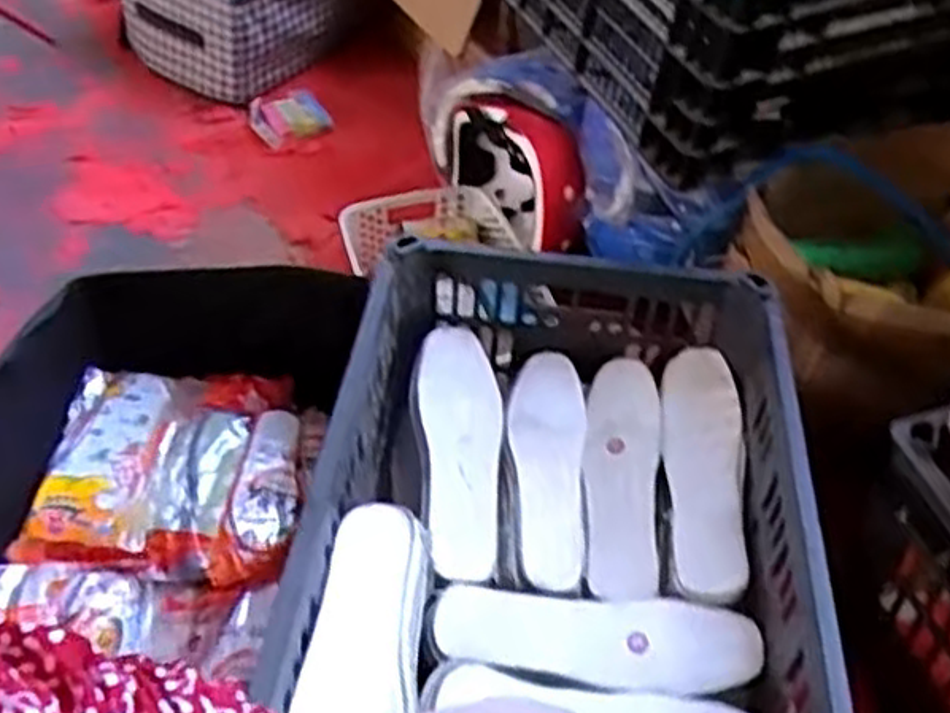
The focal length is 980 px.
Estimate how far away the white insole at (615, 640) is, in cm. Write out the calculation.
Edges: (428, 628), (763, 655)
Physical size ≈ 24.1 cm
Size in the image = √((763 − 428)² + (655 − 628)²) = 336 px
Distance = focal length × physical size / size in the image = 980 × 24.1 / 336 = 70.3 cm
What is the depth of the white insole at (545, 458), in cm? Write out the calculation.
Edges: (545, 351), (545, 591)
Physical size ≈ 20.2 cm
Size in the image = 591 − 351 = 240 px
Distance = focal length × physical size / size in the image = 980 × 20.2 / 240 = 82.5 cm
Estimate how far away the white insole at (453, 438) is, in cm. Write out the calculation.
Edges: (458, 326), (458, 582)
Physical size ≈ 21.4 cm
Size in the image = 582 − 326 = 256 px
Distance = focal length × physical size / size in the image = 980 × 21.4 / 256 = 81.9 cm
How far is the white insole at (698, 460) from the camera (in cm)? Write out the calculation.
Edges: (700, 347), (708, 602)
Physical size ≈ 21.4 cm
Size in the image = √((708 − 700)² + (602 − 347)²) = 255 px
Distance = focal length × physical size / size in the image = 980 × 21.4 / 255 = 82.2 cm
